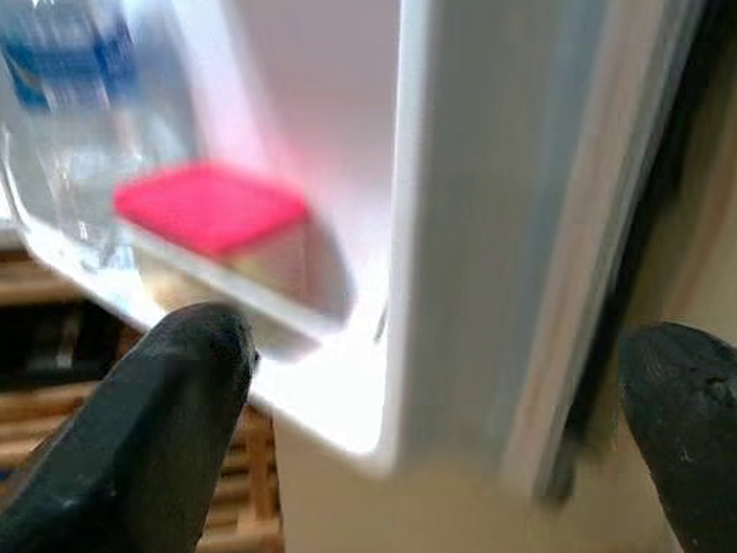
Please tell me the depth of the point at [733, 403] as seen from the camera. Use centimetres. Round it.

That's 7 centimetres.

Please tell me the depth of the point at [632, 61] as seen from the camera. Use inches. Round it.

Around 6 inches.

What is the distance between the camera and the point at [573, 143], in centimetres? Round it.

16 centimetres, roughly.

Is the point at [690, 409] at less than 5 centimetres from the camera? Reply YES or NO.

NO

